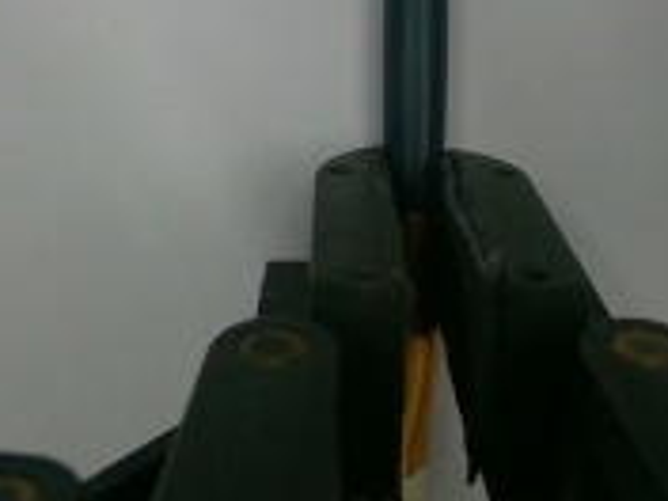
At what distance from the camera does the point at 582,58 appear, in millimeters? The camera is 107 mm from the point at 582,58.
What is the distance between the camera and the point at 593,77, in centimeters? 10.8 cm from the camera.
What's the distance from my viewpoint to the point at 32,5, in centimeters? 10.4 cm or so.
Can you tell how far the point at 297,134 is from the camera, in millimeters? Roughly 108 mm from the viewpoint.
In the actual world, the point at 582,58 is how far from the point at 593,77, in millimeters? Estimated: 3 mm.
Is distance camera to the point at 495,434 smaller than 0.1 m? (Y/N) Y
